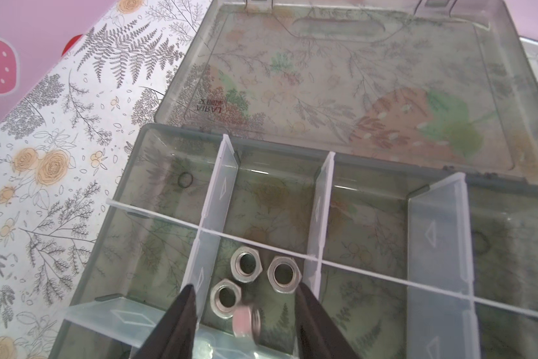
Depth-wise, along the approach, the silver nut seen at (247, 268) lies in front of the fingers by 63 mm.
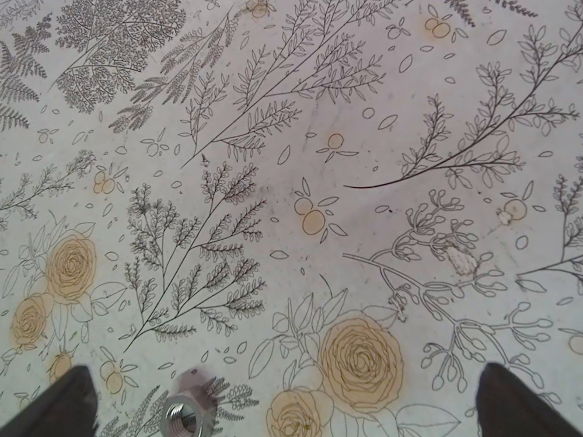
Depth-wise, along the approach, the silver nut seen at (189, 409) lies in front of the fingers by 65 mm.
